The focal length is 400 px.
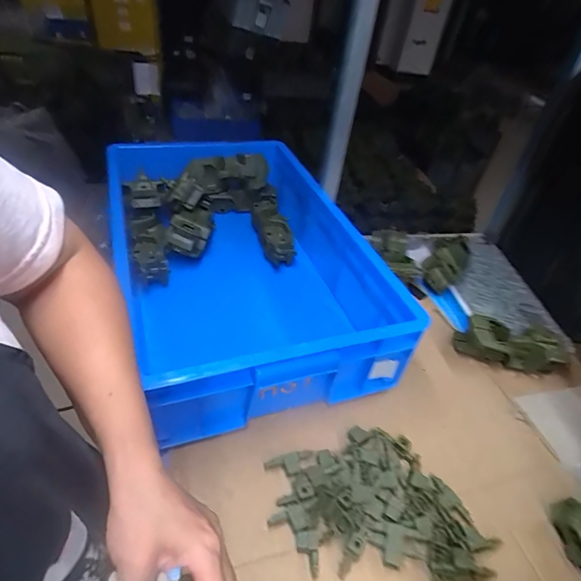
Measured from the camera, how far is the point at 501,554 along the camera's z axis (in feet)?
1.60

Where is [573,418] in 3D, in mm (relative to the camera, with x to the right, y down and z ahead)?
(463, 209, 657)

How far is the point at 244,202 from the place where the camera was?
95.9cm

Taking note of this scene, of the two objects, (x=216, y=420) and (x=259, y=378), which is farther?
(x=216, y=420)

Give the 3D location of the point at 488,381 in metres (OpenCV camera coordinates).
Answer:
(0.335, 0.155, 0.681)

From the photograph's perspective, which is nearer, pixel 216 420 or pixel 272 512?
pixel 272 512

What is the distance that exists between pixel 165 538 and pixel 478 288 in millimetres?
823

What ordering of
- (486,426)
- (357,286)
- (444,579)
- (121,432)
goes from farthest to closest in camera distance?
(357,286), (486,426), (444,579), (121,432)

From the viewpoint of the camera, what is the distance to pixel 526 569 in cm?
48.0

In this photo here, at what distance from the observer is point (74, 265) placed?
0.33 m

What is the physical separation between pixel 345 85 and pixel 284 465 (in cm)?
64.4

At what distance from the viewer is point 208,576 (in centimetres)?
24.1

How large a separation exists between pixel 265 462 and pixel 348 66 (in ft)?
2.20

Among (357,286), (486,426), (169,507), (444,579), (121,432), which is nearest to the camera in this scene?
(169,507)

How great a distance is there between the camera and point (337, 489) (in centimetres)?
50.5

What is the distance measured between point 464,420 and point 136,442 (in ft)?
1.70

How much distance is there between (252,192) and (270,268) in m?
0.20

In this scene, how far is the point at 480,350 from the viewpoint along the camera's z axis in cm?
69.4

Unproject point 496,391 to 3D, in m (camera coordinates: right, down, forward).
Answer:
(0.340, 0.166, 0.664)

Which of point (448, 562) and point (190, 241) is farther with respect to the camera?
point (190, 241)

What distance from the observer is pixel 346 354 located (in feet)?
1.68

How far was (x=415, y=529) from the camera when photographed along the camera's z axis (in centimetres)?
47.9

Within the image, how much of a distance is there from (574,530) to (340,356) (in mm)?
325
